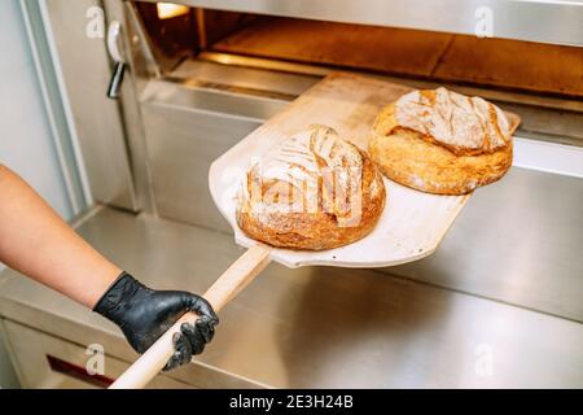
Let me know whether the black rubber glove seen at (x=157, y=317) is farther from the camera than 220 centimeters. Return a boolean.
false
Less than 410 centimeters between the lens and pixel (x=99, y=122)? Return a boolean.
true
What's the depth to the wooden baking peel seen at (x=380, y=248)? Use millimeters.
approximately 1236 millimeters
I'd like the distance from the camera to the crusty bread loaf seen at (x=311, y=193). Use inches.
approximately 48.2 inches
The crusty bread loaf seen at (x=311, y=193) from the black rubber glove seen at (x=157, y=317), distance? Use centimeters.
approximately 29.7 centimeters
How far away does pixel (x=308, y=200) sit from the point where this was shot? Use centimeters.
approximately 122.1 centimeters
